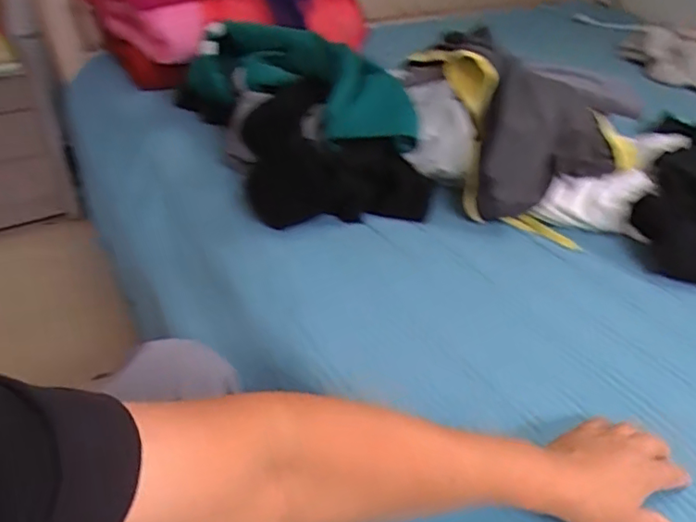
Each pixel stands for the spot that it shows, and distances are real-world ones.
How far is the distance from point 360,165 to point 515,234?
255mm

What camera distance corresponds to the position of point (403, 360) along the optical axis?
78.9cm

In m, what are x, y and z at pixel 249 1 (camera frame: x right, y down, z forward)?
(-0.210, -0.552, 1.195)

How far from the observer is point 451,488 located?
0.376 metres

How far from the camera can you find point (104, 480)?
0.238 meters

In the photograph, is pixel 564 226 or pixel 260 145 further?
pixel 260 145

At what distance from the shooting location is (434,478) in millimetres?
369

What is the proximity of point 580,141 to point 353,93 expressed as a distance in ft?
1.236

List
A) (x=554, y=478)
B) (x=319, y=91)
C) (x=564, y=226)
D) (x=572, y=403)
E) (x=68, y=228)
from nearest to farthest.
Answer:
(x=554, y=478) < (x=572, y=403) < (x=564, y=226) < (x=319, y=91) < (x=68, y=228)

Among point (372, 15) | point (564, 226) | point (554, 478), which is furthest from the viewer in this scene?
point (372, 15)

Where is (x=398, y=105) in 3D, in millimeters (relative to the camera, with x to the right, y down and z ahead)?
(78, -242, 871)

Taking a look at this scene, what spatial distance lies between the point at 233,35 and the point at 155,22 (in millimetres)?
216

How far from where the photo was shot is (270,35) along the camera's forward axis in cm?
100.6

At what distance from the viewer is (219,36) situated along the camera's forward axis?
3.193 ft

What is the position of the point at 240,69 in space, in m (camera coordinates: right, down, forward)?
(-0.196, -0.348, 1.023)

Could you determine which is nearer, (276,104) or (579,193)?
(579,193)

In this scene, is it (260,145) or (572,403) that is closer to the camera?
(572,403)

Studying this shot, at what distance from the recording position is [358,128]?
87.2 cm

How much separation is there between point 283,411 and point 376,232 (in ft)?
1.752

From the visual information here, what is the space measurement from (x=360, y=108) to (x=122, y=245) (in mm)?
534

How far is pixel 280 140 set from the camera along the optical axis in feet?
2.927

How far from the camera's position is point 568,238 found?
2.707ft

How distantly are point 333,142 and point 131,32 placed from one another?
528 millimetres
